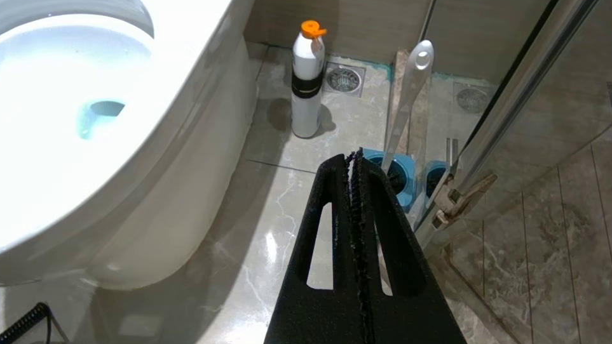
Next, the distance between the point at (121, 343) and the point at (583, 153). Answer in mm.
1024 millimetres

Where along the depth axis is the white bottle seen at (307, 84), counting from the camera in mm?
822 millimetres

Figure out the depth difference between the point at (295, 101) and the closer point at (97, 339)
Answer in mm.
176 millimetres

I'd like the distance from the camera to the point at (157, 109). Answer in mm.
454 millimetres

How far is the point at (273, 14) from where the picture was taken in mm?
1037 millimetres

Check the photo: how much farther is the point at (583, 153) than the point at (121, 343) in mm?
255 millimetres

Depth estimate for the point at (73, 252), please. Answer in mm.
439 millimetres

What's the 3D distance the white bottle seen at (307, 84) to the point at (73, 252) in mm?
527 millimetres

